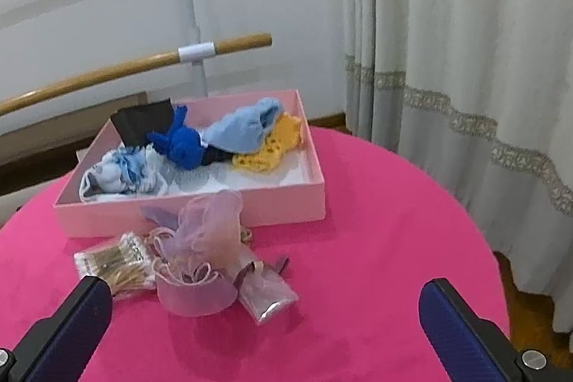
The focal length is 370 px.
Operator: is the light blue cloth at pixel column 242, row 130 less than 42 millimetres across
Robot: No.
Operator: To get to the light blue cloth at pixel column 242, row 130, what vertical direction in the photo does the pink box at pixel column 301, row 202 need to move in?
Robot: up
